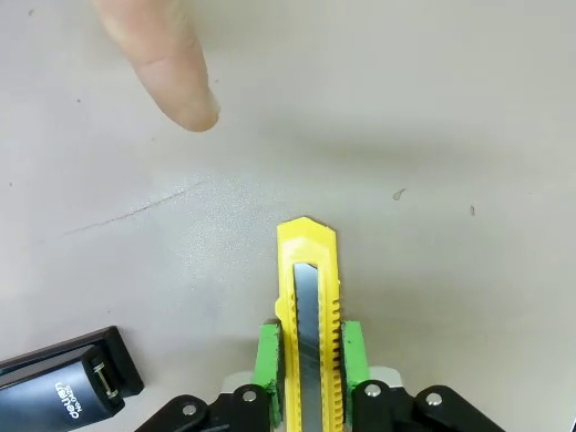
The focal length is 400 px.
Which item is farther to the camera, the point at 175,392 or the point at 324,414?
the point at 175,392

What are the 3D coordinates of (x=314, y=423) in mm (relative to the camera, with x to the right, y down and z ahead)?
(10, 81, 143)

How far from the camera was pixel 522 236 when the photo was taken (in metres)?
0.158

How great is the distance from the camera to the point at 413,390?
0.162 meters

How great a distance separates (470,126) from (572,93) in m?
0.064

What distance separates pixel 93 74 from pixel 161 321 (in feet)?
0.370

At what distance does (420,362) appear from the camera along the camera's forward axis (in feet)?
0.528

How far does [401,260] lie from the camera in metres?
0.159

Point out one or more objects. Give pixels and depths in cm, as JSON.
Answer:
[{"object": "yellow-and-black utility knife", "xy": [305, 284], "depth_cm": 15.3}]

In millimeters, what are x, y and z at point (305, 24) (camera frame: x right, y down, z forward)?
(7, -79, 153)

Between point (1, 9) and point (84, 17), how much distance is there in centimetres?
6.1

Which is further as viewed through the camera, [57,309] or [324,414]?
[57,309]

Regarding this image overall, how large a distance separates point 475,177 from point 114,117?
15.5 cm

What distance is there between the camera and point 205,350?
162 mm

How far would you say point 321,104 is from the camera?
155 millimetres

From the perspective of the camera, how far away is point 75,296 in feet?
0.531

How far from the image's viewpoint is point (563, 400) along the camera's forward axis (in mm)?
163
